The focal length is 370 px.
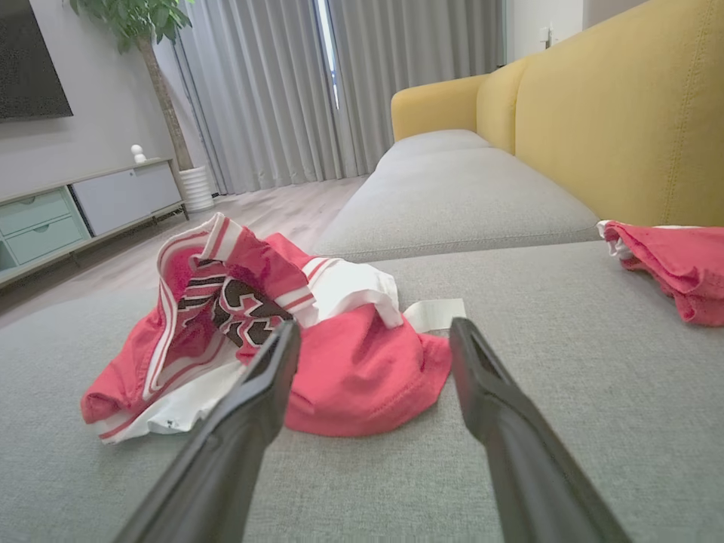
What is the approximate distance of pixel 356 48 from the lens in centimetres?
344.6

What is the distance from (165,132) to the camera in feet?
11.392

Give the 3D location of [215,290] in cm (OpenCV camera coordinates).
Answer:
(-11.2, 1.5, 28.6)

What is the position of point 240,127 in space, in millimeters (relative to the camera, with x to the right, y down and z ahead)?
(-1218, -1441, 3870)

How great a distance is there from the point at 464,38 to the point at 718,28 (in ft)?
10.856

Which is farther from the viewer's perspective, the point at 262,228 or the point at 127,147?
the point at 127,147

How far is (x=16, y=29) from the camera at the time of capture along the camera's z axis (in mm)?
2166

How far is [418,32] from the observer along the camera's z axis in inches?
130.64

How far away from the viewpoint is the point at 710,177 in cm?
50.4

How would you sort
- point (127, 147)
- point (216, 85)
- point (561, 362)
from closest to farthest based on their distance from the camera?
point (561, 362) < point (127, 147) < point (216, 85)

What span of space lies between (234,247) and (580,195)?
0.797m

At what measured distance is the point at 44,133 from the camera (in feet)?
7.804

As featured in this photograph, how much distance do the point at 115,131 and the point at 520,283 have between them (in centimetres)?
345.1

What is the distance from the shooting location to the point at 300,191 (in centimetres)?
349.3

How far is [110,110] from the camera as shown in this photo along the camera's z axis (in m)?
2.907

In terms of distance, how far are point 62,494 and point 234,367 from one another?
132mm

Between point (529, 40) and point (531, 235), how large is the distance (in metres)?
2.380

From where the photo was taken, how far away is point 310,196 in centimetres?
319.2

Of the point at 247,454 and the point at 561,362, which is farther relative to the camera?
the point at 561,362

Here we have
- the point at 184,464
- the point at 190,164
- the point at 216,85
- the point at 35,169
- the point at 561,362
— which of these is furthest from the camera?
the point at 216,85

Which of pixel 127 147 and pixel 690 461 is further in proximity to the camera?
pixel 127 147

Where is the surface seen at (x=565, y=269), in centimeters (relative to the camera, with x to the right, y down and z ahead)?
(21.4, -0.2, 38.6)

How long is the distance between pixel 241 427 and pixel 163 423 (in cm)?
22.2
